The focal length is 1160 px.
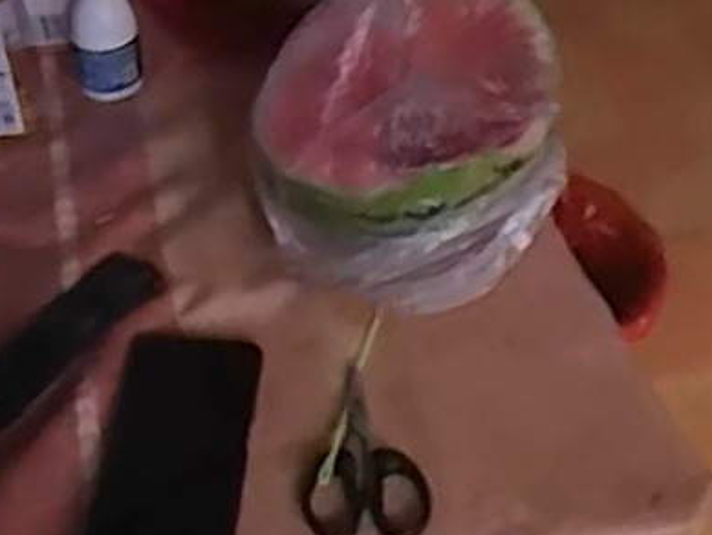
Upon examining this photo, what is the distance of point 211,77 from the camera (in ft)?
2.703

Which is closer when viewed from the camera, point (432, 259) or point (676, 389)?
point (432, 259)

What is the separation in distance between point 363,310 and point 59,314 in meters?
0.181

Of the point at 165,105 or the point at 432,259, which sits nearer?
the point at 432,259

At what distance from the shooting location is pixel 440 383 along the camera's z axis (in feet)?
2.213

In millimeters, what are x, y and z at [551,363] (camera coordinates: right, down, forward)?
(114, 56, 704)

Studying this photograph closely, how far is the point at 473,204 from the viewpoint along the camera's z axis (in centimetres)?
63.1

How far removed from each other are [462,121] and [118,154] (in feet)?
0.934

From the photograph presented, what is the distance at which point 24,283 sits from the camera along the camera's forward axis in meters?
0.713

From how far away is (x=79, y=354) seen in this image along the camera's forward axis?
0.654 m

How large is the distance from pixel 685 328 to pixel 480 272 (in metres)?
0.713

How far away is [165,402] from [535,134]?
25.0cm

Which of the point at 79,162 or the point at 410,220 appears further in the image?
the point at 79,162

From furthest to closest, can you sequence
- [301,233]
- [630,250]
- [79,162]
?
[630,250], [79,162], [301,233]

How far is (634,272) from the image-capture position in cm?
105.6

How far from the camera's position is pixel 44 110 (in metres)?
0.813

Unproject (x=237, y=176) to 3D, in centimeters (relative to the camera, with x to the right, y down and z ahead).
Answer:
(-7.9, -6.1, 77.4)

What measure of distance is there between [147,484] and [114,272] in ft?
0.484

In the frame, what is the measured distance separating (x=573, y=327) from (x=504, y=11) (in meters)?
0.189

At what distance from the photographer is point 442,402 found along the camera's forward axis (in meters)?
0.680

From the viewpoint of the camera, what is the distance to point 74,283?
2.323ft

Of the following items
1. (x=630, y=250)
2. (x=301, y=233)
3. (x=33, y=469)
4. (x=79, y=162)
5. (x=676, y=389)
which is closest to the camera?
(x=33, y=469)

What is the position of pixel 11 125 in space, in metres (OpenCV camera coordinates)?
(-0.246, -0.102, 0.809)
